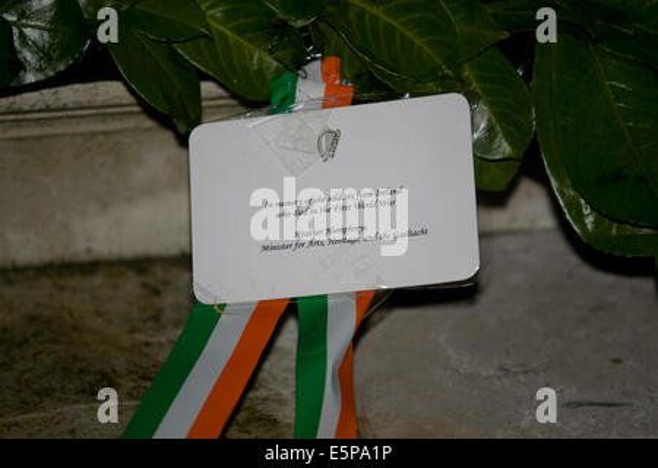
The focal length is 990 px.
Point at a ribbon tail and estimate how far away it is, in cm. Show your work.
Position in the image: (205, 372)
Opposite edges: (149, 438), (277, 300)
Size in the image = sqrt((277 - 149)**2 + (438 - 300)**2) = 188 px
True size ~ 9.4 cm
Depth = focal length * true size / size in the image = 990 * 9.4 / 188 = 49.5 cm
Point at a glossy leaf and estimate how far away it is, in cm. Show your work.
Position in the image: (158, 76)
Opposite edges: (119, 28), (199, 120)
Size in the image = sqrt((199 - 119)**2 + (120 - 28)**2) = 122 px
True size ~ 6.4 cm
Depth = focal length * true size / size in the image = 990 * 6.4 / 122 = 51.9 cm
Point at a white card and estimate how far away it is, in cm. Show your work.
Position in the image: (334, 199)
Opposite edges: (193, 223), (471, 179)
Size in the image = sqrt((471 - 193)**2 + (223 - 179)**2) = 281 px
True size ~ 14.1 cm
Depth = focal length * true size / size in the image = 990 * 14.1 / 281 = 49.7 cm
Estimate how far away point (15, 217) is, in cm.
63.2
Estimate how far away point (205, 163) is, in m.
0.51
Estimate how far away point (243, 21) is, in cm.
50.8
